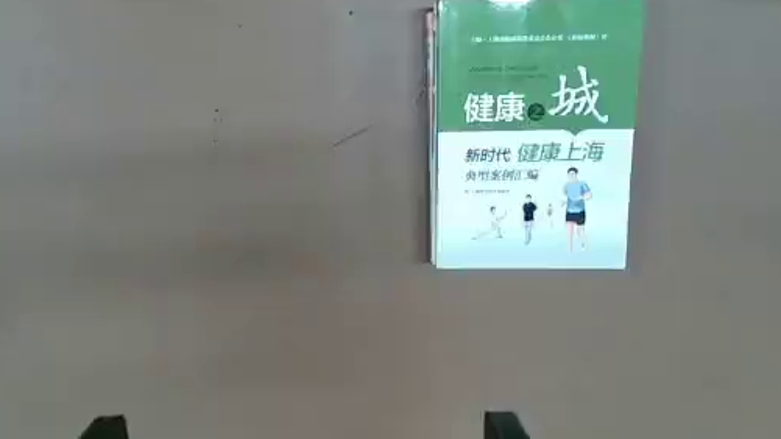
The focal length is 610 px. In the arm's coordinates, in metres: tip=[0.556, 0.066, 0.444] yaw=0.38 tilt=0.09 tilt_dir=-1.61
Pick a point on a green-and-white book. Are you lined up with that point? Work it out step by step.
Green-and-white book: pixel (537, 134)
Where the gripper would land: (354, 172)
Error right in the image: about 0.161 m
Error up in the image: about 0.040 m
Image right, in the arm's axes = (cos(yaw), sin(yaw)) = (cos(0.38), sin(0.38)) = (0.929, 0.371)
Image up, in the arm's axes = (-sin(yaw), cos(yaw)) = (-0.371, 0.929)
Move = error right * image right + error up * image up = 0.161 * (0.929, 0.371) + 0.040 * (-0.371, 0.929) = (0.135, 0.097) m
Goal = tip + move = (0.556, 0.066) + (0.135, 0.097) = (0.691, 0.163) m
Length of the move = sqrt(0.135^2 + 0.097^2) = 0.166 m
Lined up (within 0.02 m)? 0.166 >= 0.02, so no
